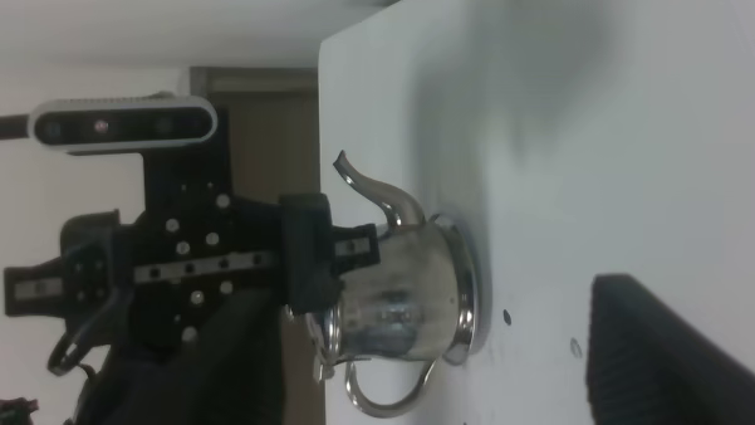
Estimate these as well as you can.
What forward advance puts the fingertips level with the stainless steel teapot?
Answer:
25 cm
